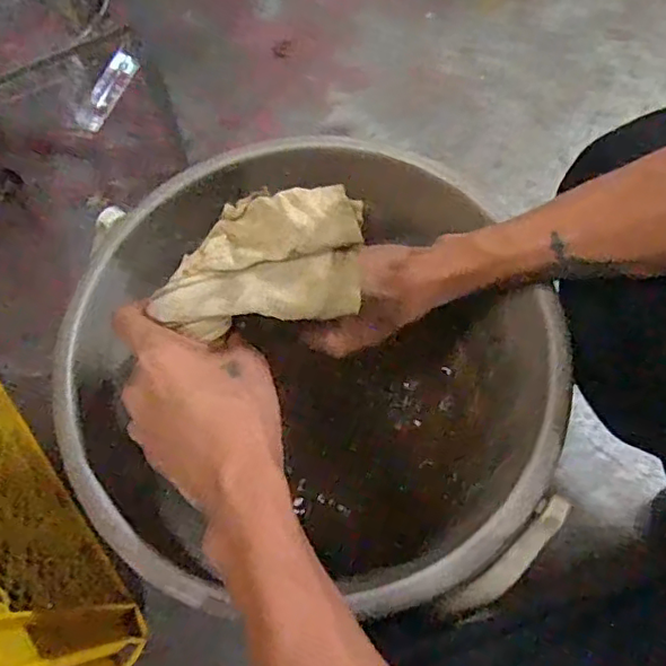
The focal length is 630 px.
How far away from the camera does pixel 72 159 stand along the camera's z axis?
2.697 feet

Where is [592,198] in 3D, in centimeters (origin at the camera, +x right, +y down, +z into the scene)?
(13.8, -7.2, 33.7)

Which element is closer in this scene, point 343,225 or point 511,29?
point 343,225

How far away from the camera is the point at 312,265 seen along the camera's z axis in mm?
332

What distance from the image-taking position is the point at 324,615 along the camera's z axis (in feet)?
0.904

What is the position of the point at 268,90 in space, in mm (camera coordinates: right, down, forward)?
(-88, -327, 856)

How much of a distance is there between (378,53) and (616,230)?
62.6cm

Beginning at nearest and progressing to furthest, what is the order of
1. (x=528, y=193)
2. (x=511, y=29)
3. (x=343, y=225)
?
(x=343, y=225) < (x=528, y=193) < (x=511, y=29)

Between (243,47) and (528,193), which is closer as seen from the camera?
(528,193)

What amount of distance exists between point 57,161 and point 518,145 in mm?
589

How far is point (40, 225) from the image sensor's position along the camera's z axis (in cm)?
81.4

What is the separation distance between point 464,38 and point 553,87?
0.142m

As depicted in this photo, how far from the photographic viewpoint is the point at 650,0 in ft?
2.852

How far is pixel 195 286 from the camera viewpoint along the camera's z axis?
0.351m

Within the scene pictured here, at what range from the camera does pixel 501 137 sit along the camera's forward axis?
80.4 cm

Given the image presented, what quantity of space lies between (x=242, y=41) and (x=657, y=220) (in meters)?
0.728

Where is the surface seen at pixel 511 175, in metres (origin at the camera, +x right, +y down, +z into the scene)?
(0.223, -0.196, 0.789)

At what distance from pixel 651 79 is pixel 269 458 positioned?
774 millimetres

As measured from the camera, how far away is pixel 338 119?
0.806 m

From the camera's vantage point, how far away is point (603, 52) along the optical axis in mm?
837

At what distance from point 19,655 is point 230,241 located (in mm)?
302

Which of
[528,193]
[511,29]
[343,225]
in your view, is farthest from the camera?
[511,29]

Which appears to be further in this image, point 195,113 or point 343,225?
point 195,113
